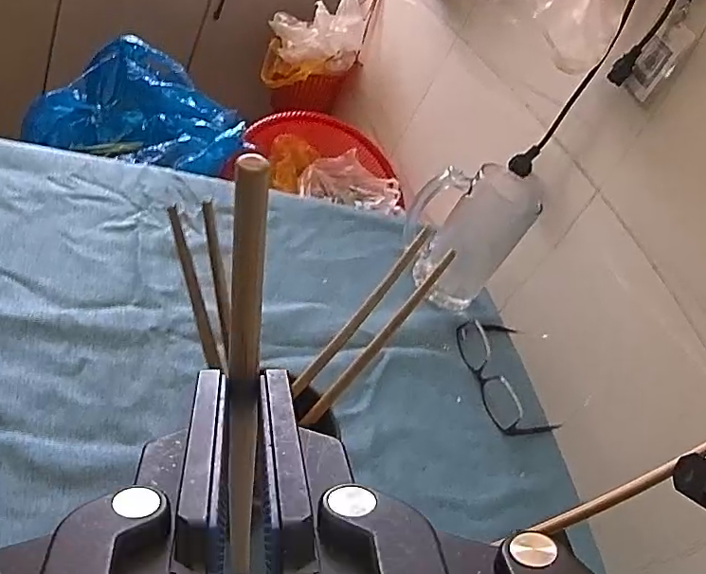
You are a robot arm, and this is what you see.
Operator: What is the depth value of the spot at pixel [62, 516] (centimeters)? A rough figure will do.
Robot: 31 centimeters
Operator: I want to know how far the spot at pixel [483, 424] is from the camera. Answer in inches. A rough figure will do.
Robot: 22 inches
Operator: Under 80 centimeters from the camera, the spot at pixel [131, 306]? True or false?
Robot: true
